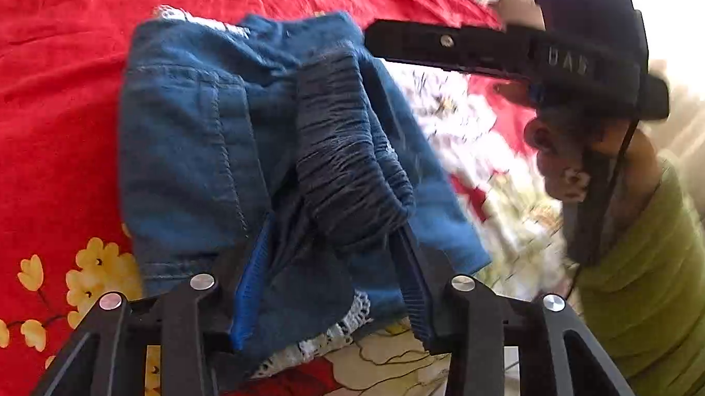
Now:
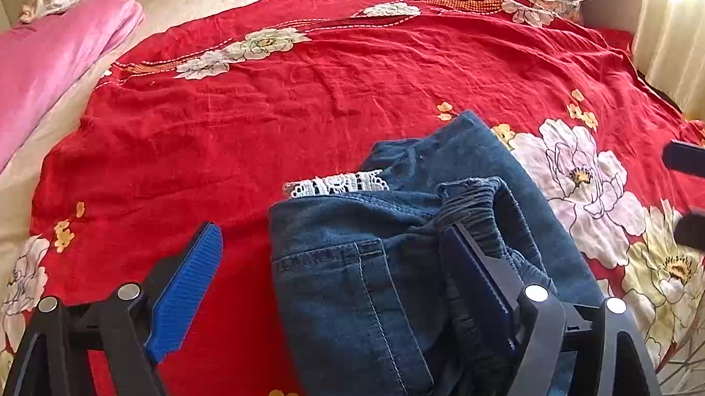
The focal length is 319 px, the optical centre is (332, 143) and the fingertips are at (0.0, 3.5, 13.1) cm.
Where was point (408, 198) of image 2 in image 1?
[273, 54]
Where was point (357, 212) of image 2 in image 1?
[222, 47]
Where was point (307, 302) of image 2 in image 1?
[150, 115]
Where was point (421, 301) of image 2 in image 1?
[273, 140]
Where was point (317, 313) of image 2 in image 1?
[159, 127]
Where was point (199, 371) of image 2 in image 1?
[24, 213]
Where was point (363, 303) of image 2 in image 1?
[211, 128]
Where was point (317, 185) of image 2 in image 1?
[186, 16]
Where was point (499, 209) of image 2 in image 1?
[365, 77]
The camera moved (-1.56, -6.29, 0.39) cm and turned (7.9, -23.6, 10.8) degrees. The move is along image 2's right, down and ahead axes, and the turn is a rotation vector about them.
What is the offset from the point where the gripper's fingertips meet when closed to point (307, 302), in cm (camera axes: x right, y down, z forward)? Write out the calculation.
Match in image 1: (150, 115)
Lens distortion: too large to triangulate
Depth: about 14.5 cm
Right of the camera: about -1.3 cm
Down from the camera: about 8.0 cm
Offset = (right, down, depth) - fingertips = (-1.3, 8.0, 14.5) - (0.0, 3.5, 13.1) = (-1.3, 4.5, 1.4) cm
Would the fingertips close on that exact spot? no
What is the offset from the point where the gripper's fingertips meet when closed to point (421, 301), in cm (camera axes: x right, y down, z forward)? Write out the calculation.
Match in image 1: (273, 140)
Lens distortion: too large to triangulate
Depth: about 14.0 cm
Right of the camera: about 4.4 cm
Down from the camera: about 7.9 cm
Offset = (right, down, depth) - fingertips = (4.4, 7.9, 14.0) - (0.0, 3.5, 13.1) = (4.4, 4.4, 0.9) cm
Would the fingertips close on that exact spot? no
